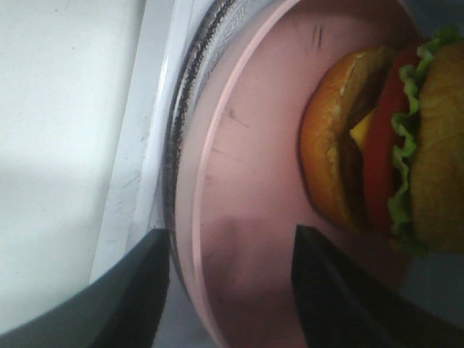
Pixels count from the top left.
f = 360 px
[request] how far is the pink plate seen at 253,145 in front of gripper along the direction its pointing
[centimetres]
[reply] roughly 7.0 cm
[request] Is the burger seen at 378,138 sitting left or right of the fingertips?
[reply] right
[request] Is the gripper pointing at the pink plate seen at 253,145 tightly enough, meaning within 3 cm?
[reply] yes
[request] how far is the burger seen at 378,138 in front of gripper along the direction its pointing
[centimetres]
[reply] roughly 5.2 cm
